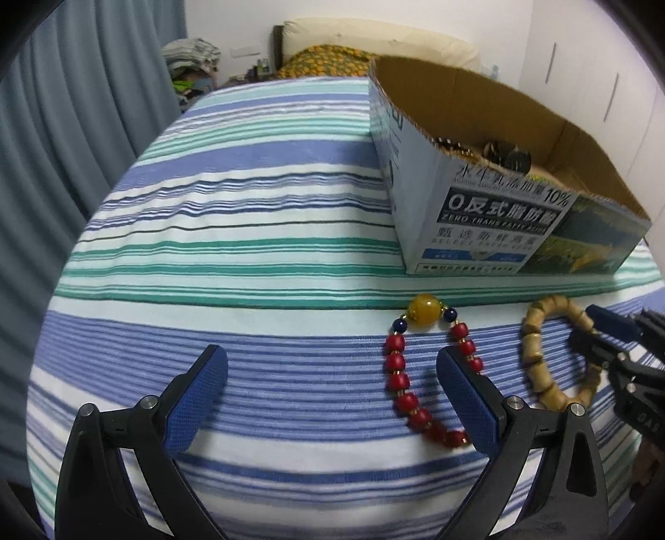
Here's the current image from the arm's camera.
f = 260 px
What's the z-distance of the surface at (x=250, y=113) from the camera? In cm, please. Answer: 30.3 centimetres.
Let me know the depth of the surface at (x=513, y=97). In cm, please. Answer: 18.6 centimetres.
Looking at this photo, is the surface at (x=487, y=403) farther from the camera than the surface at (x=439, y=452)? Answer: No.
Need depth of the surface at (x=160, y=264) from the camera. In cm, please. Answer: 14.9 centimetres.
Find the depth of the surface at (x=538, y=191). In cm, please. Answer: 8.7 centimetres.
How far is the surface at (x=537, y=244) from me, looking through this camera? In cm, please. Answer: 11.9 centimetres.
